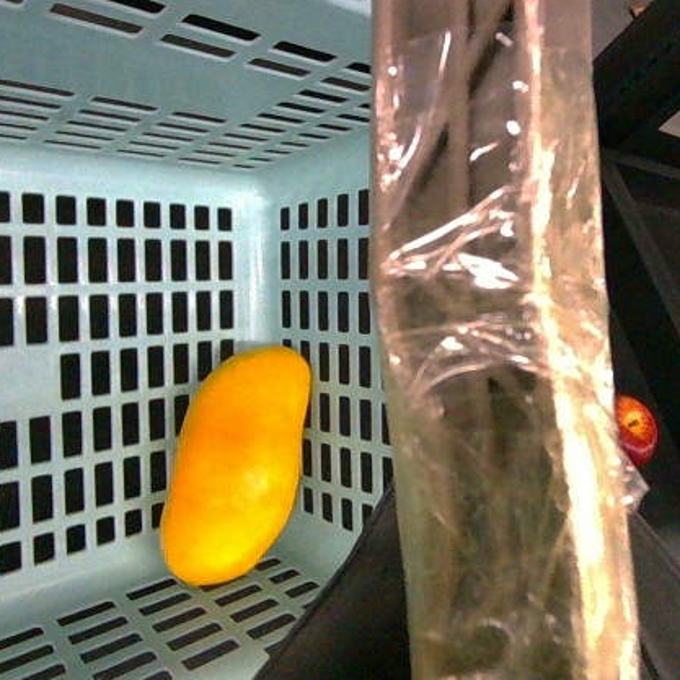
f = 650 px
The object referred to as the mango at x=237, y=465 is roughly twelve centimetres long.
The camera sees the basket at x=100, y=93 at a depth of twenty-three centimetres.
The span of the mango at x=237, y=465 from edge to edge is six centimetres.
